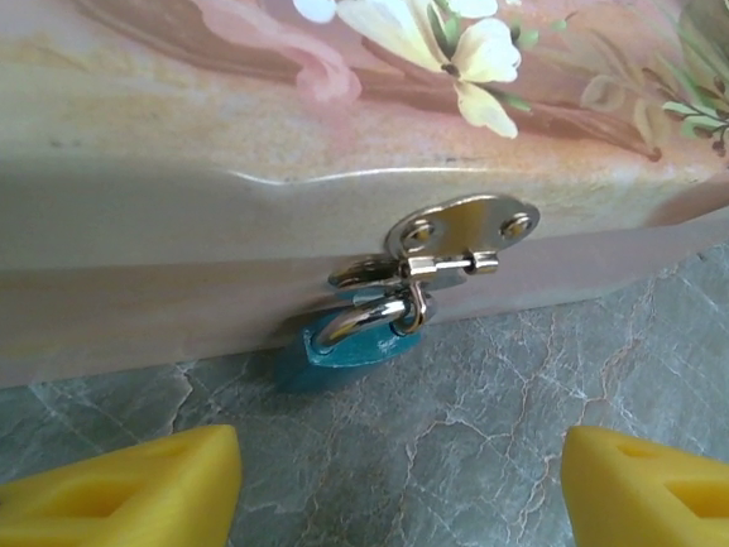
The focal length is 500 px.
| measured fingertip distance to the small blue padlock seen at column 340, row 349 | 0.022 meters |
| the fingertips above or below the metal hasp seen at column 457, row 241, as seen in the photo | below |
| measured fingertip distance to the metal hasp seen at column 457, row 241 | 0.047 meters |
